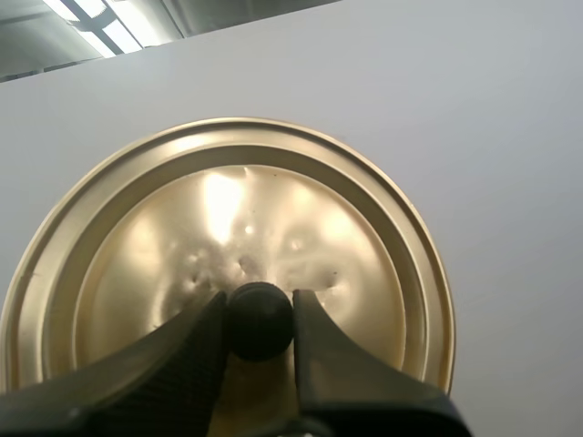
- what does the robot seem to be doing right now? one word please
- grasping
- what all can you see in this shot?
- there's a dented round gold lid with a dark round knob, dark gripper fingers around the knob, and a pale grey surface underneath.
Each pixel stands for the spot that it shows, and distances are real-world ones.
- How far do you reckon pixel (471, 167) is from pixel (41, 111)?
- 40.7 cm
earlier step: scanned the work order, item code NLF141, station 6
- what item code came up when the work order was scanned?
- the item code was NLF141.
- At what distance from the camera does pixel (336, 204) appear?
- 15.5 cm
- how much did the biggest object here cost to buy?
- i can't tell what it cost from a photo.
- The lid seen at (228, 255) is how far from the camera?
- 14.3 cm
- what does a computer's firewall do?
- blocks unwanted network traffic
- What is the Euclidean distance between pixel (336, 204) and the lid seen at (228, 255)?
- 5.1 cm
